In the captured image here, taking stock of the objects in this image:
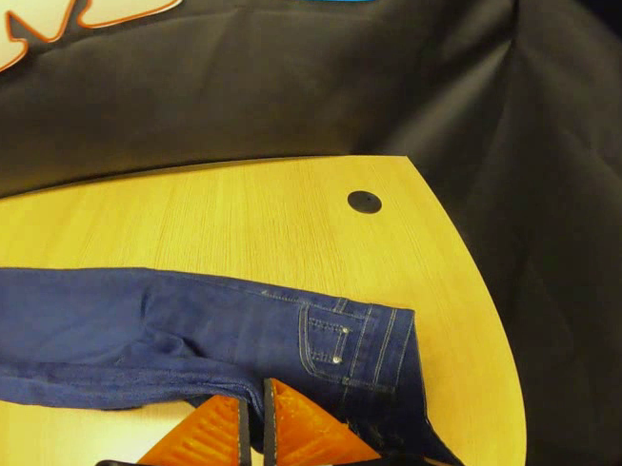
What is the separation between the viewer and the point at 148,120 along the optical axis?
0.421 meters

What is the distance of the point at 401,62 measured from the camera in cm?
45.1

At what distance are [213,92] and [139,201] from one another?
247 mm

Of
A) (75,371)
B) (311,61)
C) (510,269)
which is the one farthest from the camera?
(510,269)

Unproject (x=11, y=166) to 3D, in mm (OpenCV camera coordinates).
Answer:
(-584, -177, 377)

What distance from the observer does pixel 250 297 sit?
338 mm

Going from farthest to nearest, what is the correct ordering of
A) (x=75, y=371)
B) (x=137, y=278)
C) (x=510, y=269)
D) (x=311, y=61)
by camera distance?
(x=510, y=269), (x=311, y=61), (x=137, y=278), (x=75, y=371)

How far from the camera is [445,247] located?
16.92 inches

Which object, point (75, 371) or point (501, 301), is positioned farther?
point (501, 301)

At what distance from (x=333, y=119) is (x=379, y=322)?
1.292 feet

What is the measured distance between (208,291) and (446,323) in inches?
11.61

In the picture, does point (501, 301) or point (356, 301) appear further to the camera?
point (501, 301)

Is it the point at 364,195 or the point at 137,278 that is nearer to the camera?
the point at 137,278

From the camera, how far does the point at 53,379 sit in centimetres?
20.0

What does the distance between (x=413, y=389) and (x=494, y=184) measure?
2.122ft

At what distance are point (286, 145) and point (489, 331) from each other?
1.539 feet

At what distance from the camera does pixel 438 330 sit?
0.331 meters

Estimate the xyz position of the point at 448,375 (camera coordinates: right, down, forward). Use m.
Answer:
(0.166, 0.175, 0.289)

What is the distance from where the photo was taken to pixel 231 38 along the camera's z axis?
1.170ft

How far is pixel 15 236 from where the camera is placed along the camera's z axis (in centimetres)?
39.1

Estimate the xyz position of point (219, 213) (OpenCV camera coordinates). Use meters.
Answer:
(-0.139, -0.035, 0.456)

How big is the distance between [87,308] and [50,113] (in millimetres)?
380

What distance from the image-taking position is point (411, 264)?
1.324ft
